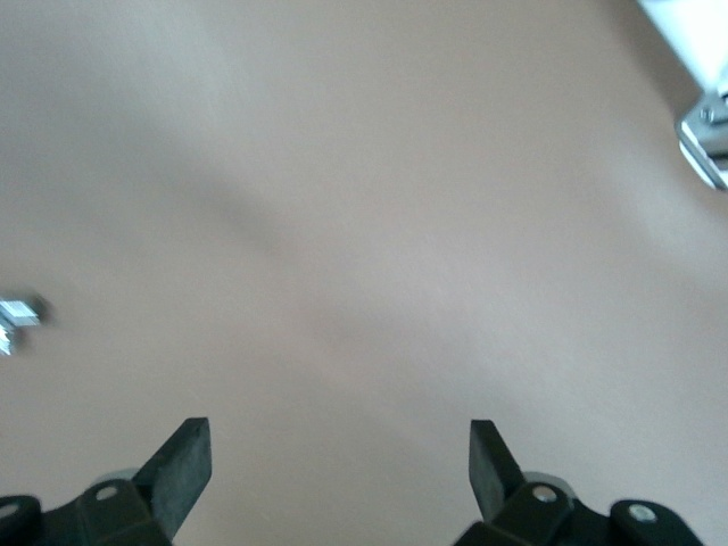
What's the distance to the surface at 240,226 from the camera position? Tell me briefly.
13.3 in, roughly.
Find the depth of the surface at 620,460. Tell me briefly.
Depth: 16.5 in.
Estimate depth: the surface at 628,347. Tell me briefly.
About 15.7 in from the camera.
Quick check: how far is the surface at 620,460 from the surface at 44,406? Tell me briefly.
~19.9 in
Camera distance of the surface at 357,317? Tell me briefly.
Close to 14.2 in.
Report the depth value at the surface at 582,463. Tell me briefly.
About 16.3 in.
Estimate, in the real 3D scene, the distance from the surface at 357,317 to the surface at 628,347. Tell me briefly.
Roughly 9.8 in in a straight line.
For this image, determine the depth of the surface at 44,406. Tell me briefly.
Roughly 13.5 in from the viewpoint.
